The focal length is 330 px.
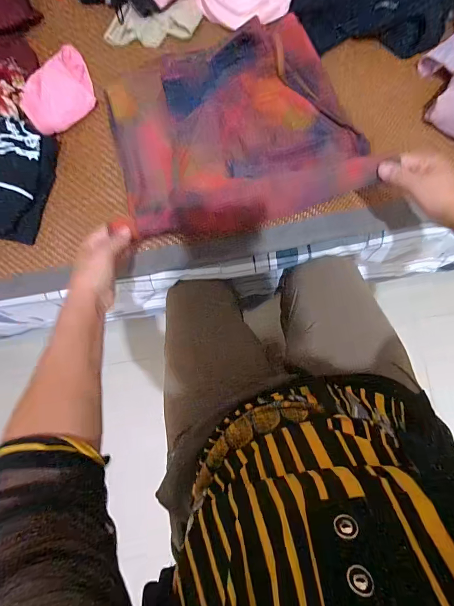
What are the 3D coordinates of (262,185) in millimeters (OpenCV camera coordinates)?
(50, -167, 464)

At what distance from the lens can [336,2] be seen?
21.59 inches

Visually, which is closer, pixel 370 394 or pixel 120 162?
pixel 370 394

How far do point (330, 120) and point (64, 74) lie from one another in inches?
19.23

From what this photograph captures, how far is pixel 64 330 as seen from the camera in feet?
1.181

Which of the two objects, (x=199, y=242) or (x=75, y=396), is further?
(x=199, y=242)

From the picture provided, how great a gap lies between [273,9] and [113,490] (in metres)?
1.156

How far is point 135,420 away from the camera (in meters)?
1.018

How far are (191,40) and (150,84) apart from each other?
0.108 m

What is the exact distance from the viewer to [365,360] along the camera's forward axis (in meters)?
0.488

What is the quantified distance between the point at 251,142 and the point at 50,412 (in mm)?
491

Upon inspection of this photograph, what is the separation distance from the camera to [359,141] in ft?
1.748

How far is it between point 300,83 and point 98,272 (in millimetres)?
458

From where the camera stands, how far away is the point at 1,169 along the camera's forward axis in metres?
0.577

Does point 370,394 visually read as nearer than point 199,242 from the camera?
Yes

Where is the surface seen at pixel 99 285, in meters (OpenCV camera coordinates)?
(-0.156, -0.022, 0.399)

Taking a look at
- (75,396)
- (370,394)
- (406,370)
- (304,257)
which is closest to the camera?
(75,396)

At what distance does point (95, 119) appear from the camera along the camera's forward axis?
23.40 inches

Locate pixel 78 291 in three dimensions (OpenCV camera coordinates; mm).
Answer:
(-174, -13, 382)

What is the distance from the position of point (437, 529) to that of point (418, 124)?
573 mm

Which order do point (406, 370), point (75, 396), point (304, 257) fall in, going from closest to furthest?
1. point (75, 396)
2. point (406, 370)
3. point (304, 257)

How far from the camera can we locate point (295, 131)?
53.8cm

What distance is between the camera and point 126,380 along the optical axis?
1.030 metres
